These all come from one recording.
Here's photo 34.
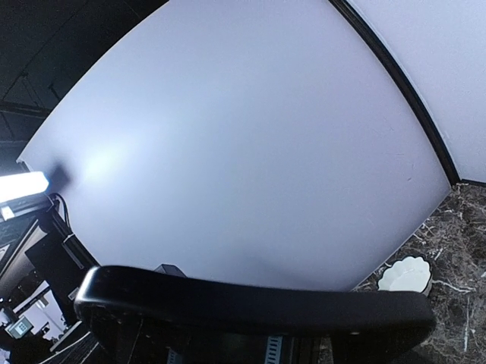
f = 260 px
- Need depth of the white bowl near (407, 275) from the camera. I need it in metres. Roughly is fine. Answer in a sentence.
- Measured from the camera, the white bowl near (407, 275) is 0.50 m away.
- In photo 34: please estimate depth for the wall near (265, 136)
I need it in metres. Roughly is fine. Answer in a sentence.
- Seen from the camera, the wall near (265, 136) lies at a depth of 0.63 m.
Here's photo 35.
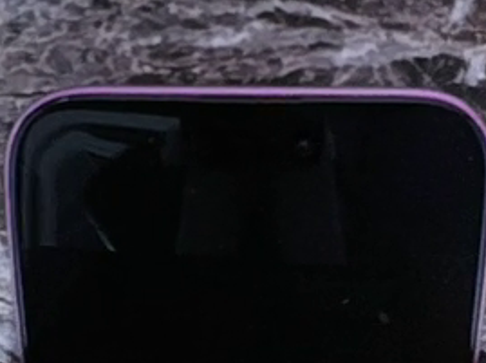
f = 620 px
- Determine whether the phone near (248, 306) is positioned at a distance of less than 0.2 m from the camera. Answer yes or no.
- Yes
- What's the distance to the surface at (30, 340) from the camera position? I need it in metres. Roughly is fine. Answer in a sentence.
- Seen from the camera, the surface at (30, 340) lies at a depth of 0.10 m.
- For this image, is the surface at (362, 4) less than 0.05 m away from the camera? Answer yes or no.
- No
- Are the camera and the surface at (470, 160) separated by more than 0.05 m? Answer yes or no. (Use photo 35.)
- Yes
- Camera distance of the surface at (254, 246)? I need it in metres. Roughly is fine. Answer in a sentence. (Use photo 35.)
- Looking through the camera, the surface at (254, 246) is about 0.09 m away.
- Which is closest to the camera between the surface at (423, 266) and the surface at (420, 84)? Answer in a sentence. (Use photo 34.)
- For the surface at (423, 266) versus the surface at (420, 84), closer to the camera is the surface at (423, 266).
